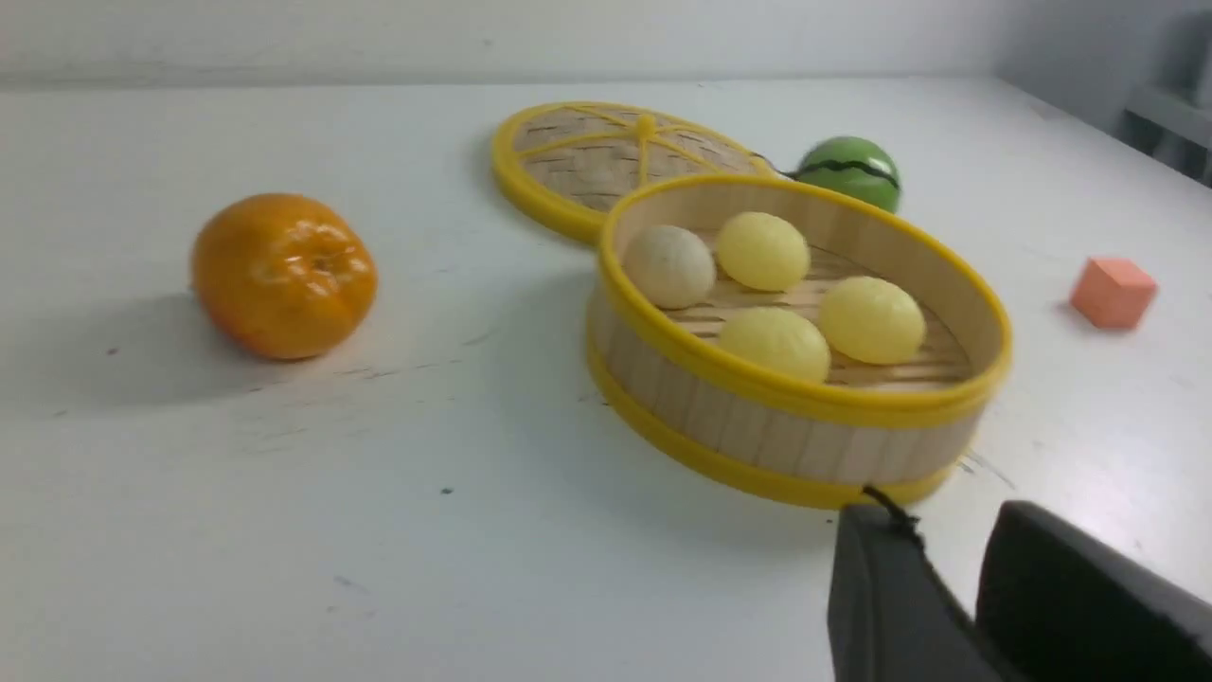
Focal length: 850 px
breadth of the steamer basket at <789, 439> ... 192 mm
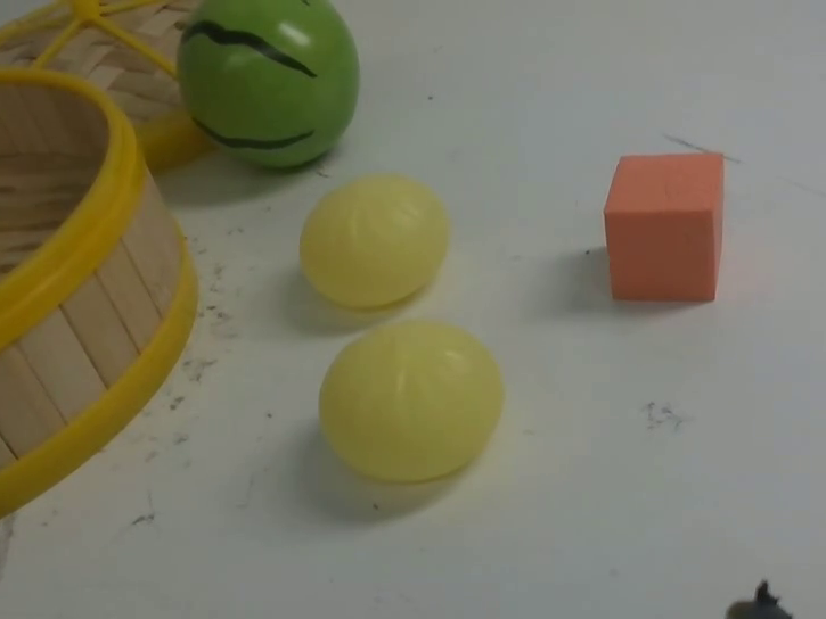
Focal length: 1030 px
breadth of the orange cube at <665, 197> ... 35 mm
